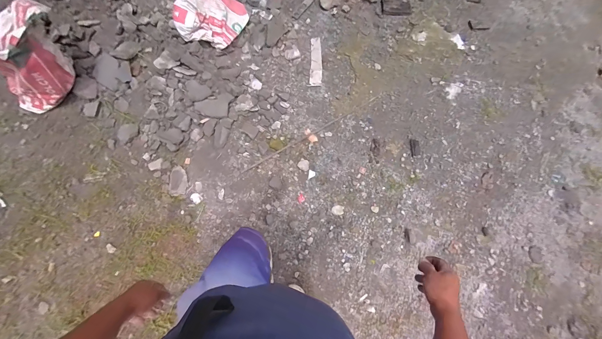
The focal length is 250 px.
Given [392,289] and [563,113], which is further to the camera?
[563,113]

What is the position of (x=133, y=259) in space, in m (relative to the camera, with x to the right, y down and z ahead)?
(-0.869, 0.465, 1.315)

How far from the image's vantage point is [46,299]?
4.081ft

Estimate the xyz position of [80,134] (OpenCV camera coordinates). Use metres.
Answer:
(-1.358, -0.215, 1.565)

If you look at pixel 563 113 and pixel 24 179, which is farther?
pixel 563 113

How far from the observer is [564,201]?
5.553ft

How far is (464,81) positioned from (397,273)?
145.6 cm

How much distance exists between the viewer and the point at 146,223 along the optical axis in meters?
1.380

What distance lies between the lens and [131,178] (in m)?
1.480

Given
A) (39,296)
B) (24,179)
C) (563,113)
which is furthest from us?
(563,113)

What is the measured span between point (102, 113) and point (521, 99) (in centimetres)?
290.3

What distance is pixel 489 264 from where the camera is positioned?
57.77 inches

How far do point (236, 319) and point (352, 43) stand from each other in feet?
6.898

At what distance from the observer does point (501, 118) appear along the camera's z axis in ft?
5.802

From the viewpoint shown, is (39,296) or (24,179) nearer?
(39,296)

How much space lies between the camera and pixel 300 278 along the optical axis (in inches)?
52.42

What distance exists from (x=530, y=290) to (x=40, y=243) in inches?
104.83

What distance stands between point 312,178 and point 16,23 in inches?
68.02

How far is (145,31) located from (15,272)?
1.671m

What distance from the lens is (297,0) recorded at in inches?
85.65

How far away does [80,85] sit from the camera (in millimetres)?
1650

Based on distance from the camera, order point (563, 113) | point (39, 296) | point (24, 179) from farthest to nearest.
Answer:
point (563, 113)
point (24, 179)
point (39, 296)

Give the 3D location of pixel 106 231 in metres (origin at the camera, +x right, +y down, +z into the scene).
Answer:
(-1.040, 0.332, 1.356)
